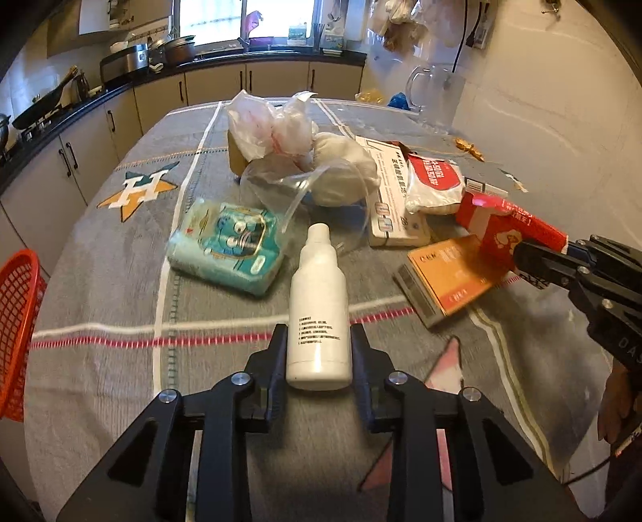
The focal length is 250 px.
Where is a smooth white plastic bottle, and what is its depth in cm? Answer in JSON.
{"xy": [319, 306], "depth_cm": 11.0}
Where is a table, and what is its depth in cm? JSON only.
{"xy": [120, 362], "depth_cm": 10.0}
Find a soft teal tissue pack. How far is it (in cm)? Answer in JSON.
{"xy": [229, 244], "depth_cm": 14.4}
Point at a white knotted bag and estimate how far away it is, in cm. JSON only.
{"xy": [273, 128], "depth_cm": 13.8}
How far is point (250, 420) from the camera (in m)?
0.066
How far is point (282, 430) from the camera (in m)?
0.098
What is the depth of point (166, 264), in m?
0.150
